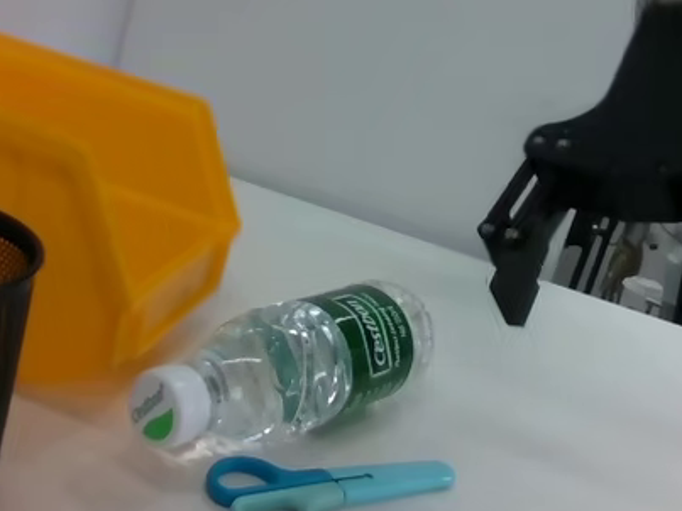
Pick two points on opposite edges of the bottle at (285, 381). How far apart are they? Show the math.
Physical size ≈ 5.8 cm
Edge pixels: (255, 310), (306, 430)
Apparent size = √((306 − 255)² + (430 − 310)²) = 130 px
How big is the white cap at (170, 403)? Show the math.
Physical size ≈ 3.2 cm
Edge pixels: (170, 366), (170, 447)
Apparent size = 447 − 366 = 81 px
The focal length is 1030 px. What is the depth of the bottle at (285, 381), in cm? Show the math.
Depth = focal length × physical size ÷ apparent size = 1030 × 5.8 ÷ 130 = 46.0 cm
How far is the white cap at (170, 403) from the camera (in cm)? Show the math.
Depth = focal length × physical size ÷ apparent size = 1030 × 3.2 ÷ 81 = 40.7 cm
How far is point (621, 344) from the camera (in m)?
0.724
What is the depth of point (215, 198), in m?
0.547
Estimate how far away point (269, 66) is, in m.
0.853
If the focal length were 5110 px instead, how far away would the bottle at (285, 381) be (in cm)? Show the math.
Depth = focal length × physical size ÷ apparent size = 5110 × 5.8 ÷ 130 = 228.0 cm
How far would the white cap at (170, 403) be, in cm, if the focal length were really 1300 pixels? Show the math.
Depth = focal length × physical size ÷ apparent size = 1300 × 3.2 ÷ 81 = 51.4 cm
